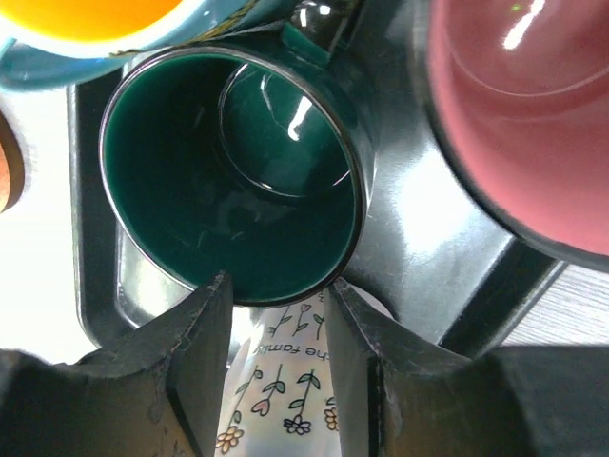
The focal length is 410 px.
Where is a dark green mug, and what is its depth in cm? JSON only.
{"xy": [238, 154], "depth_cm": 19.7}
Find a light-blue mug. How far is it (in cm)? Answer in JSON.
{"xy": [19, 29], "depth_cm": 8.6}
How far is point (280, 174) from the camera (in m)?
0.197
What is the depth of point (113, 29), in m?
0.090
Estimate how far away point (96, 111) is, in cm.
21.3
